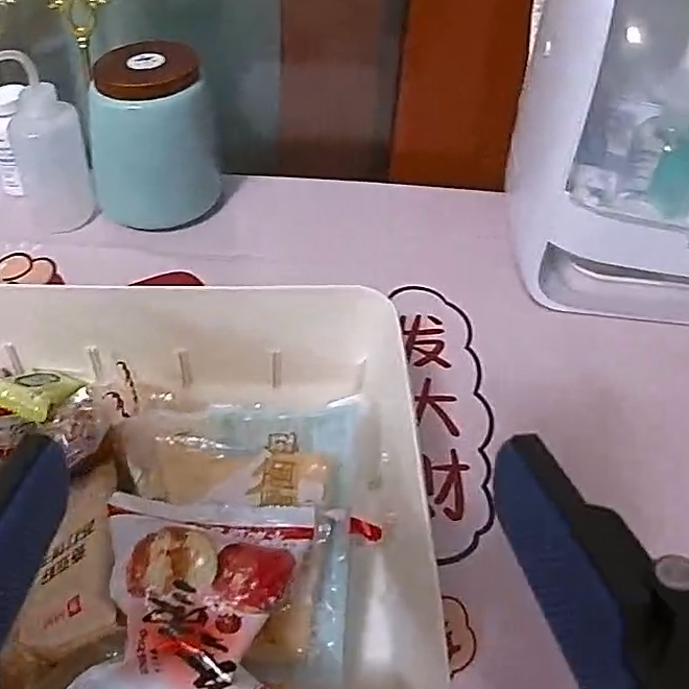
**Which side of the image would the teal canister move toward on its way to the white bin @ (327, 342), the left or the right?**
right

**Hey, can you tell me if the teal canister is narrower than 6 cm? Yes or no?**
No.

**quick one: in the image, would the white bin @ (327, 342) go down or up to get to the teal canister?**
up

